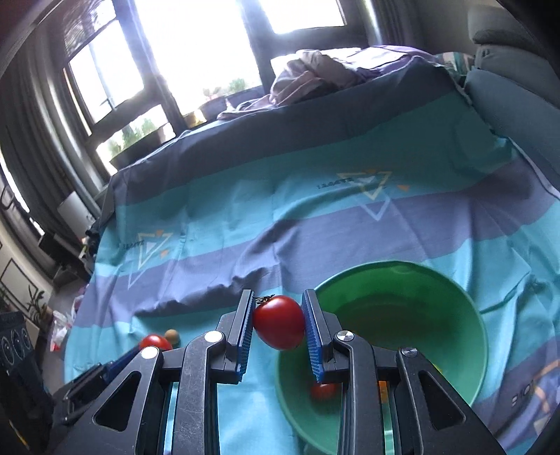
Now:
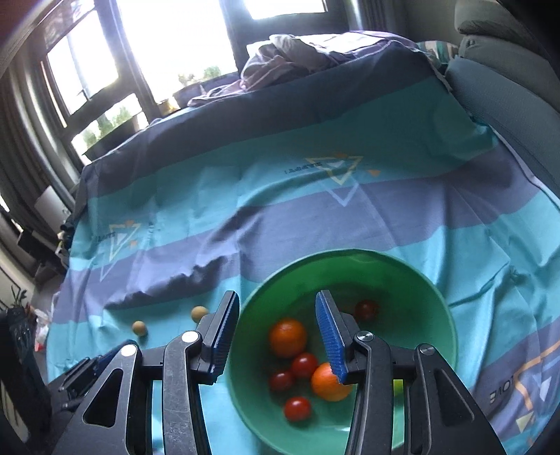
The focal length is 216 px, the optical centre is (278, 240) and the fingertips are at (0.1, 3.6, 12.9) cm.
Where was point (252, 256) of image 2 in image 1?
[291, 268]
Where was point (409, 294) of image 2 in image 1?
[444, 303]
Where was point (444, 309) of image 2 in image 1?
[476, 316]
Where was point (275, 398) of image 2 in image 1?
[316, 407]
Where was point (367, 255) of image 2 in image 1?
[405, 266]
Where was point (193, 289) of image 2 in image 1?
[232, 300]
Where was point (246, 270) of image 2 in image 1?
[287, 281]
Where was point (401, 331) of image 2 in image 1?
[436, 338]
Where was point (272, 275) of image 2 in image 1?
[318, 286]
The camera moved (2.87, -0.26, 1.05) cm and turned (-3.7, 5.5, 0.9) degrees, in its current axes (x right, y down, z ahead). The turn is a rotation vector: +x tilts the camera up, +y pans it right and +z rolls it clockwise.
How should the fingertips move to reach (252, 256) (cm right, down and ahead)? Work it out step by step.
Match in image 1: (291, 268)
Lens distortion: small
With the camera's turn undone = (291, 268) rotated by (3.7, -5.5, -0.9) degrees = (271, 254)
Disparity in x = 271 − 252 = 19 px
Pixels from centre = 271 − 278 = -7 px
Depth = (focal length × move right − pixels from centre × move ahead) ÷ disparity = (216 × 2.87 − (-7) × 1.05) ÷ 19 = (619.92 − (-7.35)) ÷ 19 = 627.27 ÷ 19 = 33.0 cm
Right of the camera = (x − centre x) × depth ÷ focal length = (252 − 278) × 33.0 ÷ 216 = -4.0 cm
Down from the camera = (y − centre y) × depth ÷ focal length = (256 − 240) × 33.0 ÷ 216 = 2.4 cm
From the fingertips = (right, down, depth) − fingertips = (-4.0, 2.4, 33.0) − (0.1, 3.6, 12.9) = (-4.1, -1.2, 20.1) cm
Between the fingers? no
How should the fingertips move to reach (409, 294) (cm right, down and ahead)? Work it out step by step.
Match in image 1: (444, 303)
Lens distortion: too large to triangulate
Estimated depth ≈ 19.1 cm
Right of the camera ≈ 13.7 cm
Down from the camera ≈ 5.7 cm
From the fingertips = (right, down, depth) − fingertips = (13.7, 5.7, 19.1) − (0.1, 3.6, 12.9) = (13.6, 2.1, 6.2) cm
Between the fingers? no
